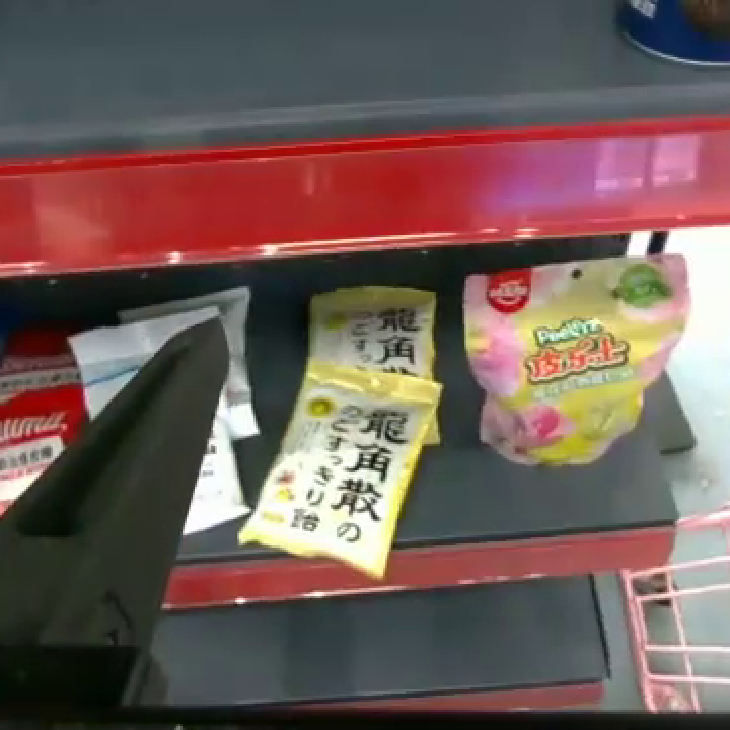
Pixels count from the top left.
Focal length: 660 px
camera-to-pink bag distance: 0.52 m
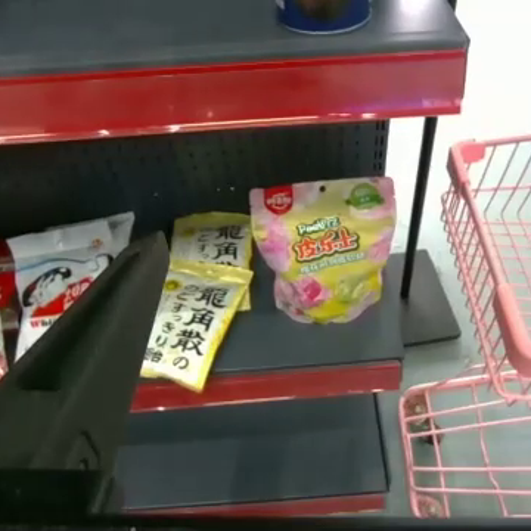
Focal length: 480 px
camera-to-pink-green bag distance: 0.59 m
